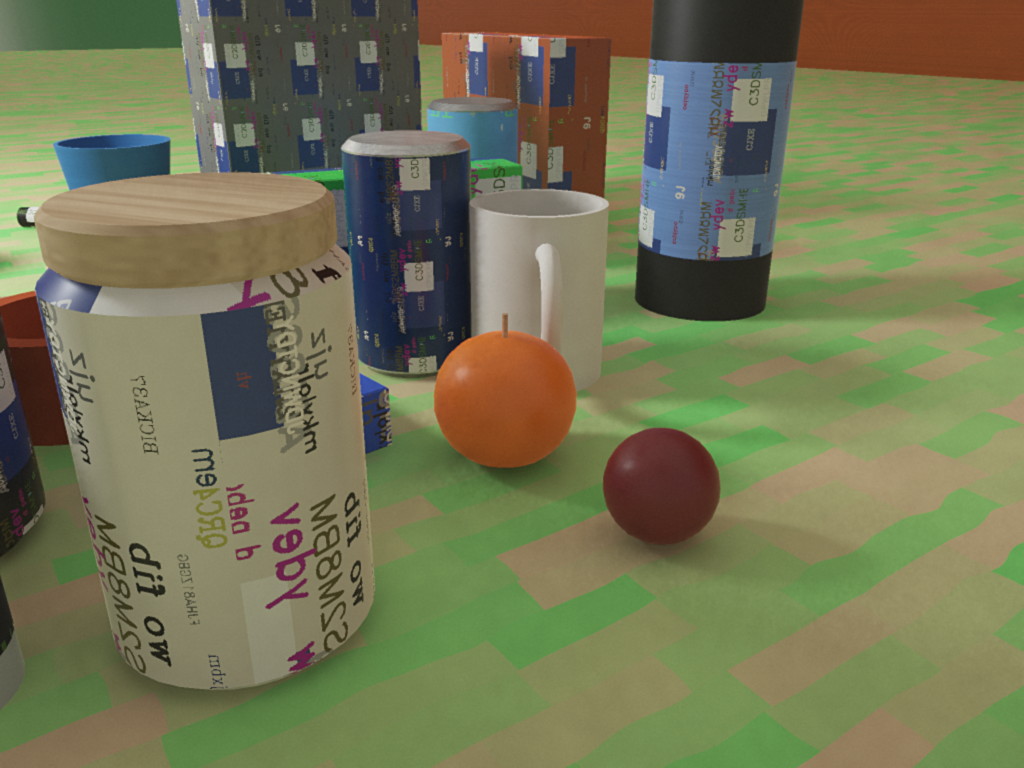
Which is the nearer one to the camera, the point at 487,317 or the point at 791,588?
the point at 791,588

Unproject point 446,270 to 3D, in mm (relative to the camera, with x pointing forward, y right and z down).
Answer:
(443, -34, -59)

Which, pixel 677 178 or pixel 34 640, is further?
pixel 677 178

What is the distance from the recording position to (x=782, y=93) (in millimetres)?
506

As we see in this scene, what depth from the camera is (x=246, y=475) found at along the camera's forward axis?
0.220m

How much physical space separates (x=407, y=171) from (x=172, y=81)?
2310 millimetres

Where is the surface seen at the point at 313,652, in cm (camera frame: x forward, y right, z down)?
(25.1, -5.8, 7.8)

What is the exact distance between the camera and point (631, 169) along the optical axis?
1.082m

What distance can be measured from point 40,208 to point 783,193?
2.802ft

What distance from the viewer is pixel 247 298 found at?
206mm

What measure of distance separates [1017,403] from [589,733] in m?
0.321

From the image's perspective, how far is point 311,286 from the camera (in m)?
0.217

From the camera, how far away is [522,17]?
170.91 inches

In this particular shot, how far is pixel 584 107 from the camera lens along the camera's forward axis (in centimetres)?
72.2

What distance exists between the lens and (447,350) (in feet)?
1.510

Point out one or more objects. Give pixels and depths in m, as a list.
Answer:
- jar (212,418): 0.211 m
- mug (517,276): 0.419 m

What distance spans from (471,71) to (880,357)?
1.617 ft

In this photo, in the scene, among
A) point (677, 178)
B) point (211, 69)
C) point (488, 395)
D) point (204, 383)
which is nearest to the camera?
point (204, 383)
